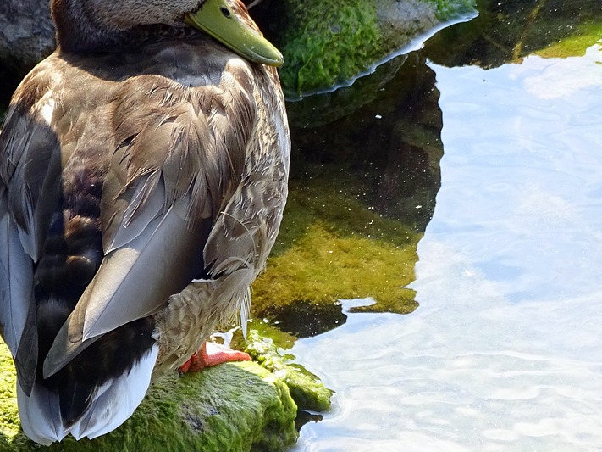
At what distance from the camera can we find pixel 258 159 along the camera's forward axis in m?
3.76

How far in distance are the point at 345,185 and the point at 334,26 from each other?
1.17m

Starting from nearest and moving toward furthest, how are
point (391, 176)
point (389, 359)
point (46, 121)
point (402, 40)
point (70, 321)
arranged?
point (70, 321) < point (46, 121) < point (389, 359) < point (391, 176) < point (402, 40)

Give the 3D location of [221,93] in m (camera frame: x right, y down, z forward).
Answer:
(-0.24, -0.40, 3.69)

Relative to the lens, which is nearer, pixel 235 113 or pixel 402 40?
pixel 235 113

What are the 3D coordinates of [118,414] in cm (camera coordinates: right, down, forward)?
(-46, 48, 309)

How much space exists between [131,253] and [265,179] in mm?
801

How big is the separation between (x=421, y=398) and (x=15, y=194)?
59.6 inches

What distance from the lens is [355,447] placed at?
152 inches

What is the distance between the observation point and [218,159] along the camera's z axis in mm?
3473

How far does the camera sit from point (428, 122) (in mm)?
5579

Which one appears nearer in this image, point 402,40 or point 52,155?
point 52,155

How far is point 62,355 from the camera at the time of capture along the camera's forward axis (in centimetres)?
291

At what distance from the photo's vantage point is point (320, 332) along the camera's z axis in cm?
440

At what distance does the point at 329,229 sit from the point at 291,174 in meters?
0.46

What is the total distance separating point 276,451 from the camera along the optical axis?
3869 mm

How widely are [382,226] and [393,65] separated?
1.48 m

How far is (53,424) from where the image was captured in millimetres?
3015

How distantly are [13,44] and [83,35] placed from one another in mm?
1268

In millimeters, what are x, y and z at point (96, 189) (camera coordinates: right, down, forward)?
(-549, -97, 3228)

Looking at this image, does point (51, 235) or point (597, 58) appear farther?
point (597, 58)

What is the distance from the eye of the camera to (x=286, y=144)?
13.4 ft

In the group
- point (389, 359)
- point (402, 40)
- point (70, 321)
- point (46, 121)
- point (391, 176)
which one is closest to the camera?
point (70, 321)
